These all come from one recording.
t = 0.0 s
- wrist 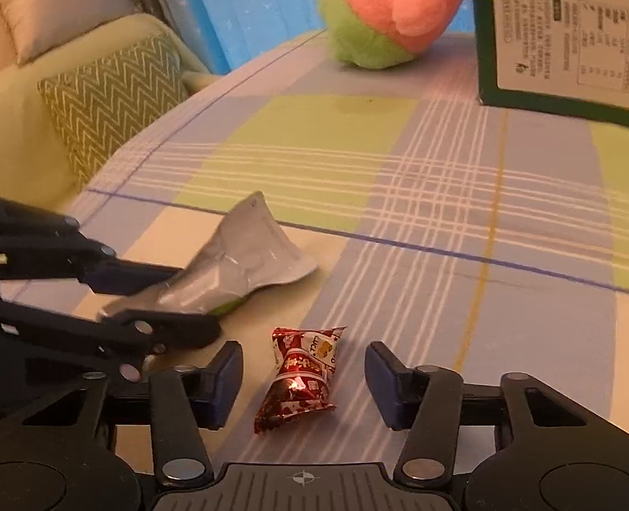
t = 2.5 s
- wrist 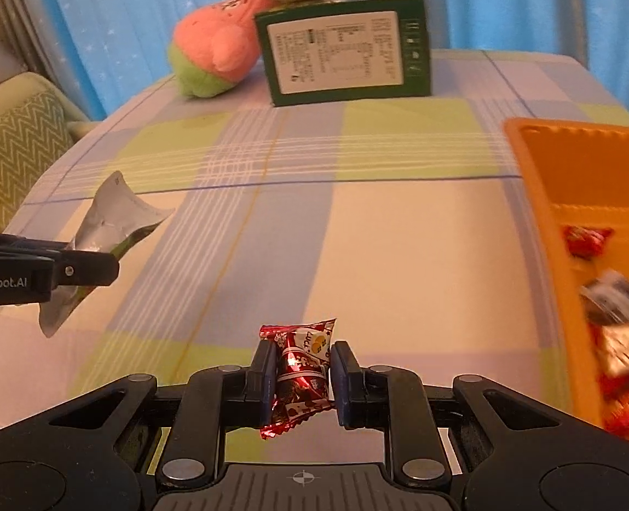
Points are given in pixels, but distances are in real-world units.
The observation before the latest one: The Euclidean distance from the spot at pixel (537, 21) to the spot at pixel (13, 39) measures 137.2 cm.
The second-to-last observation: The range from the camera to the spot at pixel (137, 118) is 99.3 cm.
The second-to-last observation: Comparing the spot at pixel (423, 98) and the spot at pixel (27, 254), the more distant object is the spot at pixel (423, 98).
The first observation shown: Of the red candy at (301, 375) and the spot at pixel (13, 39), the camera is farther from the spot at pixel (13, 39).
